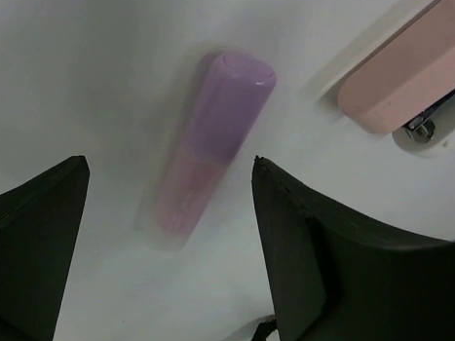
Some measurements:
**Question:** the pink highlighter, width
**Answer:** About 1.1 inches.

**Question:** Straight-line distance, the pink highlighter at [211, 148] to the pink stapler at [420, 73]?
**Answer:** Just about 3.0 inches.

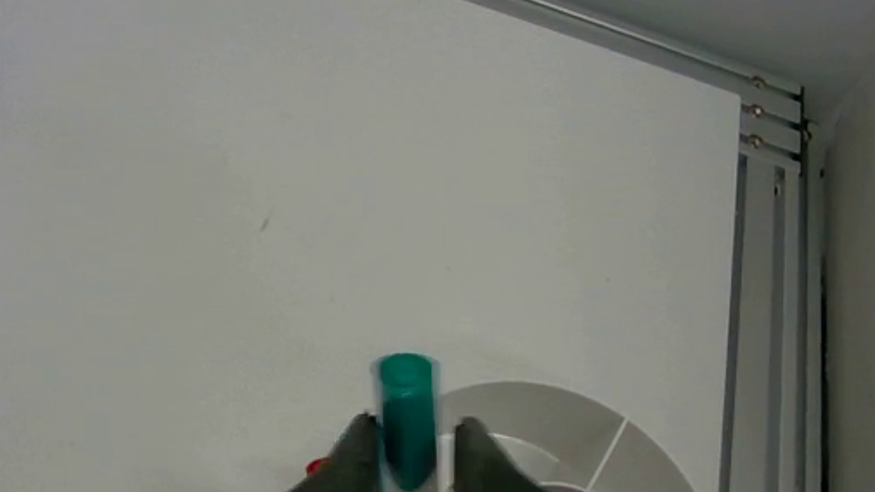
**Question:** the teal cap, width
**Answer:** About 0.4 inches.

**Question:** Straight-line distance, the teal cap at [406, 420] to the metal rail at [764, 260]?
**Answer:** Just about 14.7 inches.

